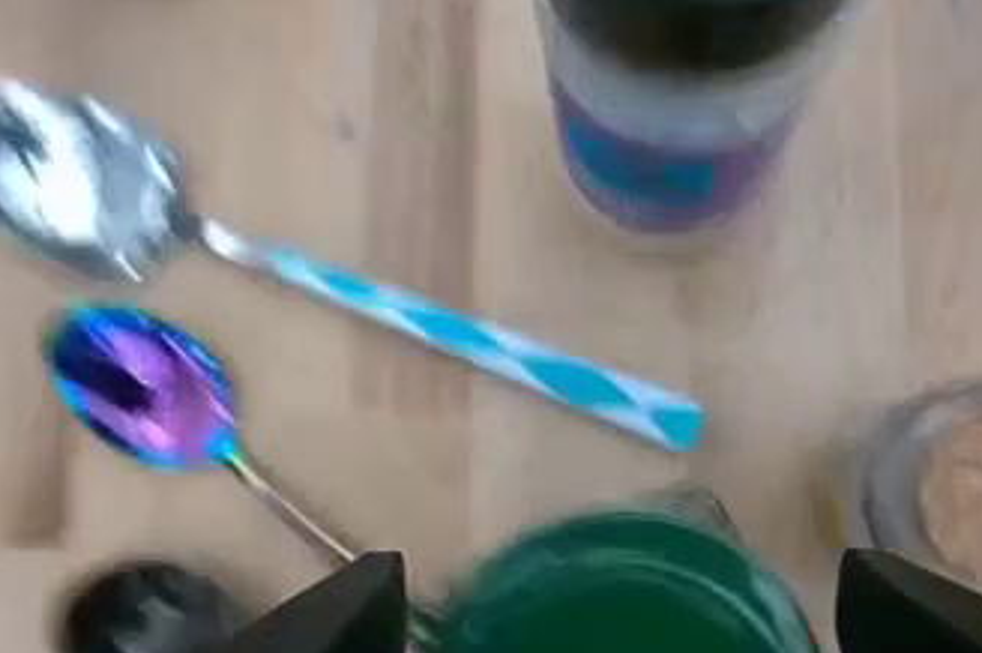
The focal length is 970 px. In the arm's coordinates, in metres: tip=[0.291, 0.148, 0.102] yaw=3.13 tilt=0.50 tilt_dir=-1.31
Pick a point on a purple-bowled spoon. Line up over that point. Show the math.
Purple-bowled spoon: at (142, 378)
Going straight down, the gripper lands at: (621, 590)
Gap right in the image: about -0.104 m
Gap up in the image: about 0.040 m
Image right, in the arm's axes = (cos(yaw), sin(yaw)) = (cos(3.13), sin(3.13)) = (-1.000, 0.012)
Image up, in the arm's axes = (-sin(yaw), cos(yaw)) = (-0.012, -1.000)
Move = gap right * image right + gap up * image up = -0.104 * (-1.000, 0.012) + 0.040 * (-0.012, -1.000) = (0.104, -0.041) m
Target = tip + move = (0.291, 0.148) + (0.104, -0.041) = (0.395, 0.107) m
Length of the move = sqrt(0.104^2 + (-0.041)^2) = 0.112 m
Lined up before the move (within 0.02 m)? 0.112 >= 0.02, so no
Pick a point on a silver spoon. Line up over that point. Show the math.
Silver spoon: at (61, 148)
Going straight down, the gripper lands at: (621, 590)
Gap right in the image: about -0.122 m
Gap up in the image: about 0.089 m
Image right, in the arm's axes = (cos(yaw), sin(yaw)) = (cos(3.13), sin(3.13)) = (-1.000, 0.012)
Image up, in the arm's axes = (-sin(yaw), cos(yaw)) = (-0.012, -1.000)
Move = gap right * image right + gap up * image up = -0.122 * (-1.000, 0.012) + 0.089 * (-0.012, -1.000) = (0.121, -0.090) m
Target = tip + move = (0.291, 0.148) + (0.121, -0.090) = (0.412, 0.058) m
Length of the move = sqrt(0.121^2 + (-0.090)^2) = 0.151 m
Lined up before the move (within 0.02 m)? 0.151 >= 0.02, so no
